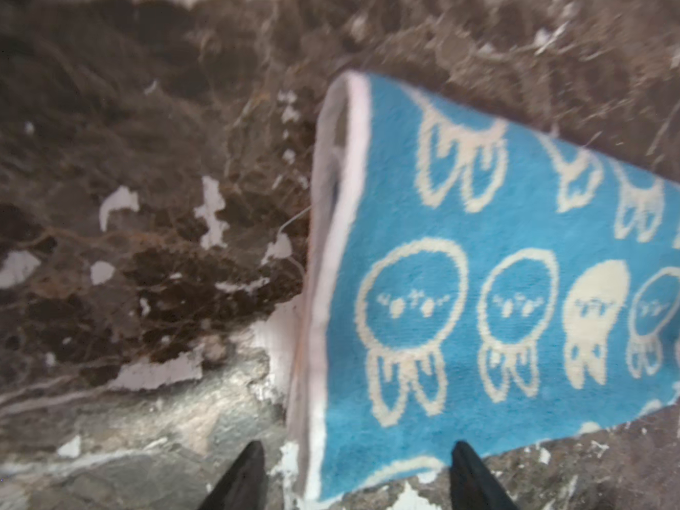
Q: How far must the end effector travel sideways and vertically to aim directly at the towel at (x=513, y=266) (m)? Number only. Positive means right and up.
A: [0.069, 0.021]
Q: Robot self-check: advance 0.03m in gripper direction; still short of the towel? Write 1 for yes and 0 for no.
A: 1
